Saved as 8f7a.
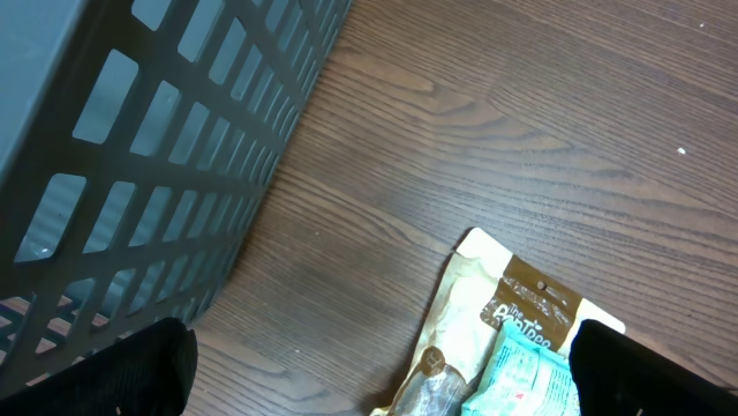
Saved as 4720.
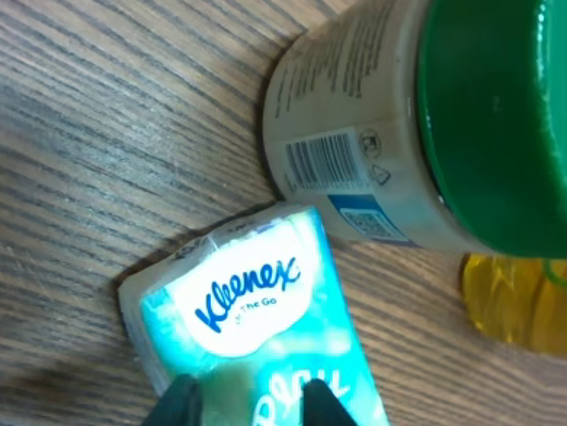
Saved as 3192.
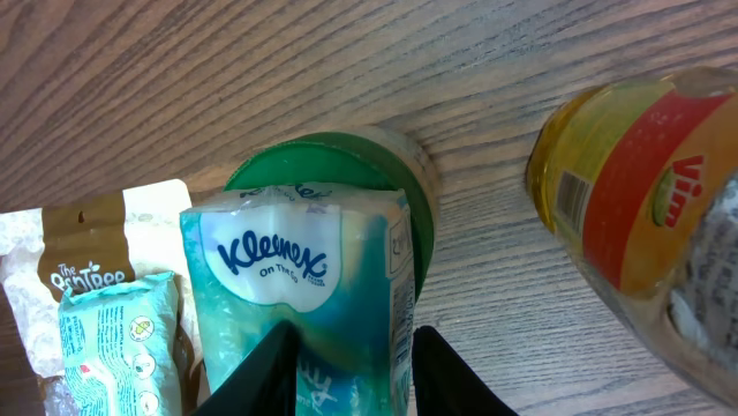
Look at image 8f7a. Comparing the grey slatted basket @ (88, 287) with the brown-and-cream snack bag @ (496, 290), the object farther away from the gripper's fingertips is the brown-and-cream snack bag.
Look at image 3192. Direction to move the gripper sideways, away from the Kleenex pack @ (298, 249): right.
